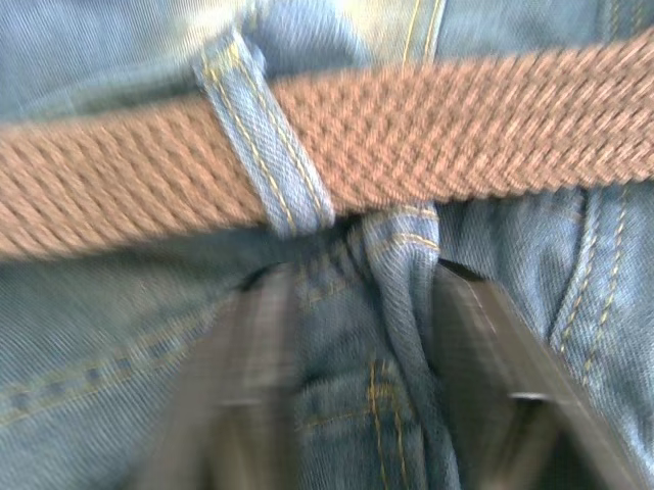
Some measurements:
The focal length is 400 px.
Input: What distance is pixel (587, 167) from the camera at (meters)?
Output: ~0.088 m.
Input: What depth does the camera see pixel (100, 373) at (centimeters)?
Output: ~9.8 cm.
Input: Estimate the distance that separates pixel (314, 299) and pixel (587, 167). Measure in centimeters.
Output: ~6.8 cm.
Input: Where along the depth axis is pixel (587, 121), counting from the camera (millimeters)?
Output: ~85 mm.
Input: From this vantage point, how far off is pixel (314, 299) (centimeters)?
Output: ~9.5 cm.
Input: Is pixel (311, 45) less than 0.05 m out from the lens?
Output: Nope.
